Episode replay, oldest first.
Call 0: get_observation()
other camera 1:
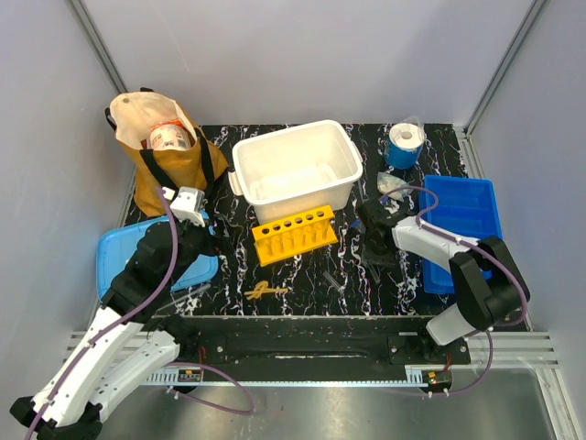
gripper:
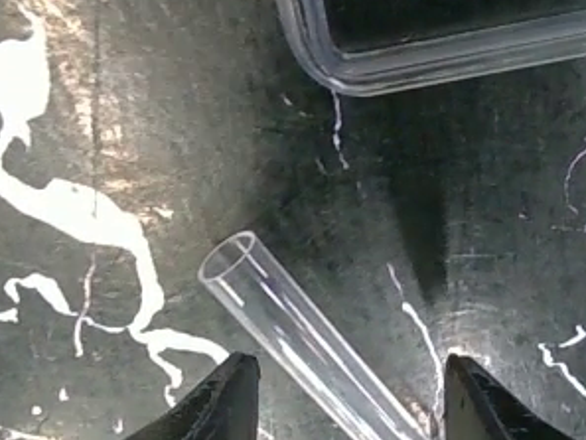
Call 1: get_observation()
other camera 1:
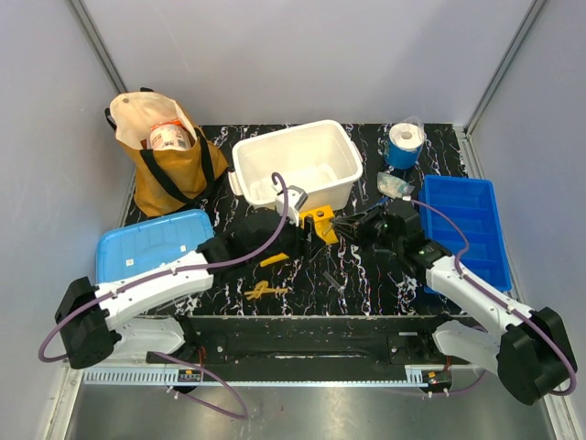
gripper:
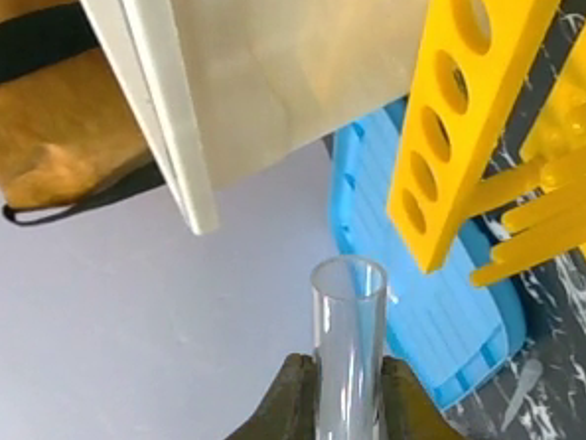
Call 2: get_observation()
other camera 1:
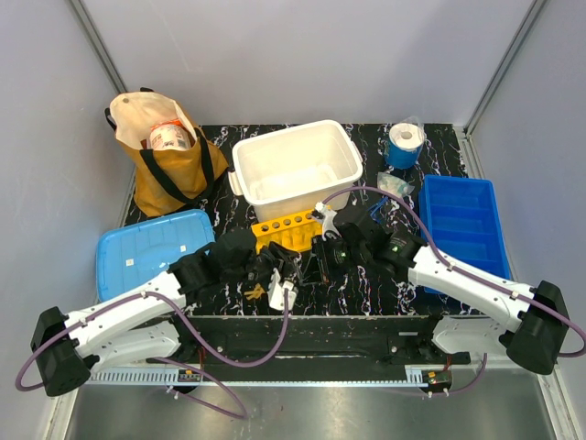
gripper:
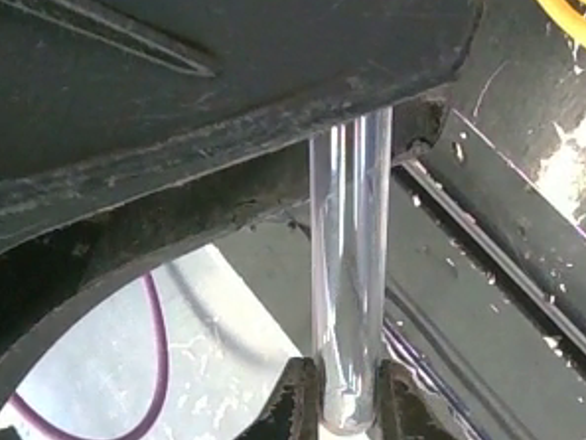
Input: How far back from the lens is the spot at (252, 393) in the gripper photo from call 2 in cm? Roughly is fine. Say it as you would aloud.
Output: Forty-six centimetres.
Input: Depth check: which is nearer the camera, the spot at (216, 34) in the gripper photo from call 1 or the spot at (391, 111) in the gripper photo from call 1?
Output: The spot at (216, 34) in the gripper photo from call 1.
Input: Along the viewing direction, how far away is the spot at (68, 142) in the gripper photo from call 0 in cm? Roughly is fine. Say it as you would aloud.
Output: Fourteen centimetres.
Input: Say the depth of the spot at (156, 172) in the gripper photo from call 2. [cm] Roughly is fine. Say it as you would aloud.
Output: Ten centimetres.
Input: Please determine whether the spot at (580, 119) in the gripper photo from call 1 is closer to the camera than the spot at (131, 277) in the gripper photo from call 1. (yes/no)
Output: Yes.
